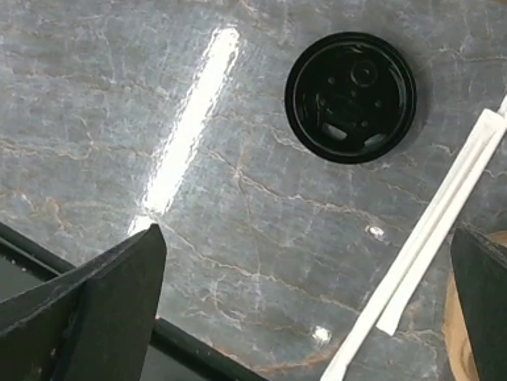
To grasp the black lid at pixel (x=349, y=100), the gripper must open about 8.9 cm.
